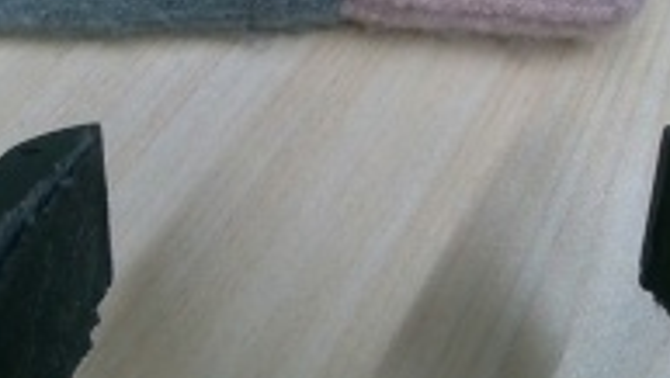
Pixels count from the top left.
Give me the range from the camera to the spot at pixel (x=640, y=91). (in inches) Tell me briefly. The spot at pixel (x=640, y=91) appears at a camera distance of 5.4 in.
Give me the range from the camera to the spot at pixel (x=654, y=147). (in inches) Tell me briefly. The spot at pixel (x=654, y=147) appears at a camera distance of 5.3 in.
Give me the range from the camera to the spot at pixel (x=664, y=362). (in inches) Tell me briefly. The spot at pixel (x=664, y=362) appears at a camera distance of 4.8 in.
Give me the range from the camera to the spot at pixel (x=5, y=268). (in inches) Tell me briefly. The spot at pixel (x=5, y=268) appears at a camera distance of 2.5 in.
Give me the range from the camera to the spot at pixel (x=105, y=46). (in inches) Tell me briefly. The spot at pixel (x=105, y=46) appears at a camera distance of 5.0 in.
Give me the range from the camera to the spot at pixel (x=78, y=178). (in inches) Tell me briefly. The spot at pixel (x=78, y=178) appears at a camera distance of 3.2 in.
